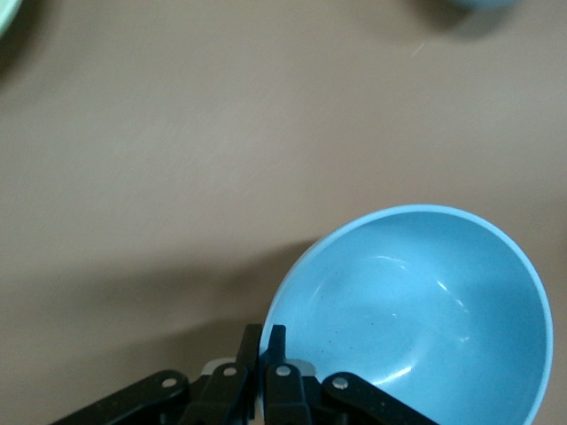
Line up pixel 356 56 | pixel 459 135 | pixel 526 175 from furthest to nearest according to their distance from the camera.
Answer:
pixel 526 175 → pixel 459 135 → pixel 356 56

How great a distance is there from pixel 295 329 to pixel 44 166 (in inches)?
6.79

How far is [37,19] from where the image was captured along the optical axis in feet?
0.650

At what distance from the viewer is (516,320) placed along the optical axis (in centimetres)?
15.7

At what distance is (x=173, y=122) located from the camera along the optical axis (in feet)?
0.719

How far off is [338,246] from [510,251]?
0.073m

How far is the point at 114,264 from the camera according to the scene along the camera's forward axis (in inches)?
8.32

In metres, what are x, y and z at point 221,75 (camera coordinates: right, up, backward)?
(-0.043, 0.093, -0.227)

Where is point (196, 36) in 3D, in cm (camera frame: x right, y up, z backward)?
(-5.9, 11.7, -22.2)

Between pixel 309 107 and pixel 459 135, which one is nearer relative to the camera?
pixel 309 107

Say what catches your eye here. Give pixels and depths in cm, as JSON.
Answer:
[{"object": "bowl", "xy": [415, 309], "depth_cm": 18.1}]

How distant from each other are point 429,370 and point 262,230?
0.425 feet

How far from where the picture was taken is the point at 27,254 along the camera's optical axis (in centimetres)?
19.9

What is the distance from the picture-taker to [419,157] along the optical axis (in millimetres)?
269

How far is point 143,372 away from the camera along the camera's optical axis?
0.712 feet

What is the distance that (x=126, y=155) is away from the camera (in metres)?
0.212

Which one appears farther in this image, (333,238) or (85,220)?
(85,220)

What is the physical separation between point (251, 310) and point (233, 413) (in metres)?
0.138
